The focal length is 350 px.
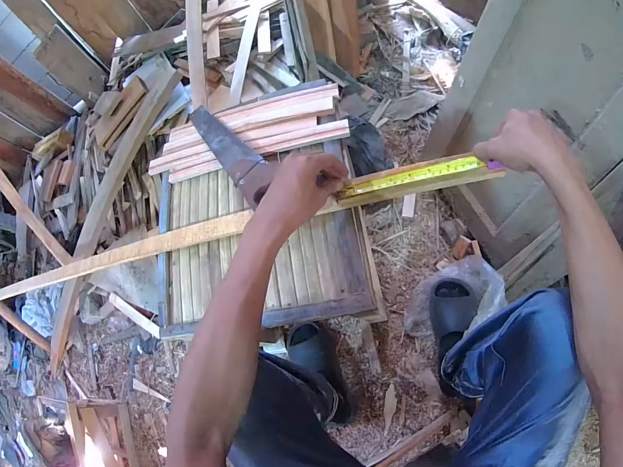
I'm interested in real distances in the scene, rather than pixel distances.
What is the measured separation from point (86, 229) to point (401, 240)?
933 millimetres

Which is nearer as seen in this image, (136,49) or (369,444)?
(369,444)

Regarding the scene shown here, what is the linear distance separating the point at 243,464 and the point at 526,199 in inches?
24.73

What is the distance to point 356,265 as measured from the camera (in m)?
0.443

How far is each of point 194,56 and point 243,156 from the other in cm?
38.5

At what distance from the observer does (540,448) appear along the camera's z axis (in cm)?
24.9

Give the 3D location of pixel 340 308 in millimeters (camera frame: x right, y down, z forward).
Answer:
(35, 95, 427)

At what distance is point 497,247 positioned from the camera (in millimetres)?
655

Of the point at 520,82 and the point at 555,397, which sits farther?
the point at 520,82

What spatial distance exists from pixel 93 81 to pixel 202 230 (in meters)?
1.015

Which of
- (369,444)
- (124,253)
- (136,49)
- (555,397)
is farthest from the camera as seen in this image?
(136,49)

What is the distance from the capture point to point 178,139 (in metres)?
0.608

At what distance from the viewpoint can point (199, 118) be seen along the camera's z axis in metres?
0.602

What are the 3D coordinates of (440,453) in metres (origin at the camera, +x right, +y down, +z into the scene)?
(0.195, 0.361, 0.449)

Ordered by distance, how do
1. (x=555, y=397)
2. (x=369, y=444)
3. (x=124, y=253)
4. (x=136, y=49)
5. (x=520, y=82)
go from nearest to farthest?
(x=555, y=397) → (x=520, y=82) → (x=124, y=253) → (x=369, y=444) → (x=136, y=49)

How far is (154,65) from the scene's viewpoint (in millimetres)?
982

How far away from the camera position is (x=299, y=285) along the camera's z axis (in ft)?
1.519

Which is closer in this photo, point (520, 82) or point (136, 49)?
point (520, 82)

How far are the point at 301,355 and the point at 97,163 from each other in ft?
2.849

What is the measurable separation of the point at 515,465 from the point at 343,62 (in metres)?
1.018

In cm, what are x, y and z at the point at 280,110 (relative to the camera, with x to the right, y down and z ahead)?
(-5.6, -20.4, 55.2)

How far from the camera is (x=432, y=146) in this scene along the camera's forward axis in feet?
2.459

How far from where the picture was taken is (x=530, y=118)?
29.6cm
